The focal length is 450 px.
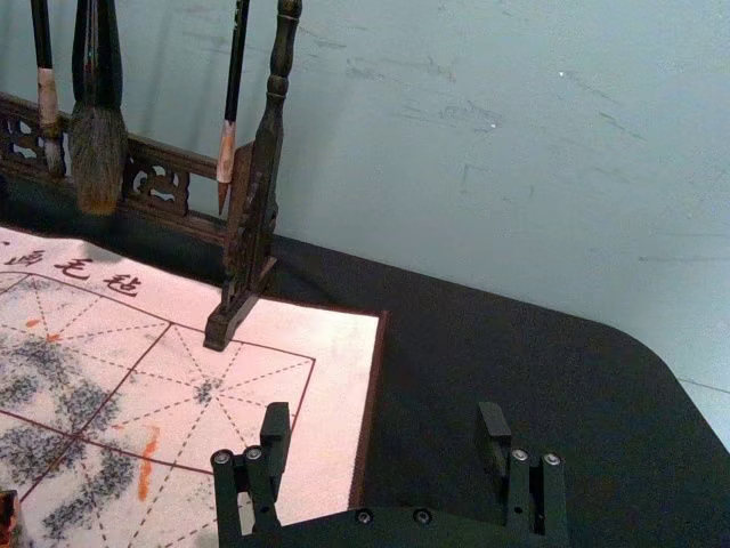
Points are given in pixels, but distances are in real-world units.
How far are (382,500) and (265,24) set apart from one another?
35.8 cm

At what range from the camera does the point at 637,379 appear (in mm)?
379

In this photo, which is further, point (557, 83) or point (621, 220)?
point (621, 220)

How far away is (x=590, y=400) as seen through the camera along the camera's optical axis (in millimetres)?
342

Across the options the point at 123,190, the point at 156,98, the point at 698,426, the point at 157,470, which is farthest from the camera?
the point at 156,98

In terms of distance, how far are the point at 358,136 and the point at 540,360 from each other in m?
0.24

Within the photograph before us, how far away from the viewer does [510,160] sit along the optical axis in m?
0.39

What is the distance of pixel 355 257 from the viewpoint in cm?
43.5

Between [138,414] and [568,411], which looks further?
[568,411]

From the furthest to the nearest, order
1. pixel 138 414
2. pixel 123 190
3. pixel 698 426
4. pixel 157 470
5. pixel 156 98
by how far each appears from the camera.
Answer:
pixel 156 98 → pixel 698 426 → pixel 123 190 → pixel 138 414 → pixel 157 470

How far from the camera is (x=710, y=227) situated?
399 mm

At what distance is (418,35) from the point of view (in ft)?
1.15

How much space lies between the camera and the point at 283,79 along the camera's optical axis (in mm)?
254

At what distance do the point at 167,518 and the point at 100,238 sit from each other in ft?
0.81

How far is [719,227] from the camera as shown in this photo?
0.40 meters

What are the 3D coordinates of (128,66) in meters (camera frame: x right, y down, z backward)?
(-0.205, -0.182, -0.391)

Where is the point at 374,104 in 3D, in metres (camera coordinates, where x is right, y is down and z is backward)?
(0.011, -0.143, -0.378)

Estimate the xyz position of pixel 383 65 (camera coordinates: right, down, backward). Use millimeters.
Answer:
(18, -169, -363)

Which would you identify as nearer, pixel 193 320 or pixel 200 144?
pixel 193 320

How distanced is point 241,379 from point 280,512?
0.09 m

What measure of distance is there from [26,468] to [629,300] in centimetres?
48.2

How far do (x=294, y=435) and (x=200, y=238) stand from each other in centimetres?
15.0

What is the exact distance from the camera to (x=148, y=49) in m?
0.38
